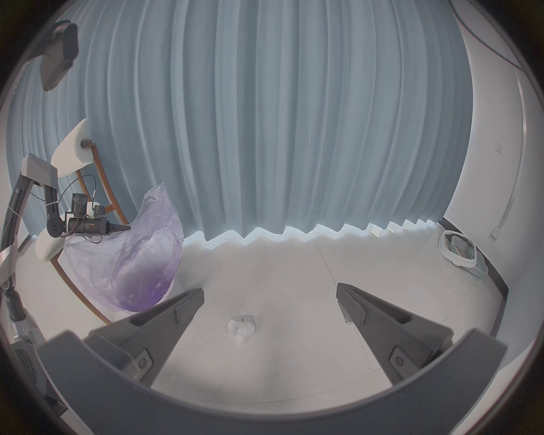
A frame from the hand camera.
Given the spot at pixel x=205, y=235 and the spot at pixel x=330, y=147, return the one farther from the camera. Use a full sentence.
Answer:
Of the spot at pixel x=205, y=235 and the spot at pixel x=330, y=147, the one farther from the camera is the spot at pixel x=205, y=235.
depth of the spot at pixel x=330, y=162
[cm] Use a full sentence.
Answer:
The estimated depth of the spot at pixel x=330, y=162 from the camera is 64.5 centimetres.
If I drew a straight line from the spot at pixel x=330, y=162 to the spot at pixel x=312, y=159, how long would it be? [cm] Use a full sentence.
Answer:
Between the spot at pixel x=330, y=162 and the spot at pixel x=312, y=159, the distance is 9.0 centimetres.
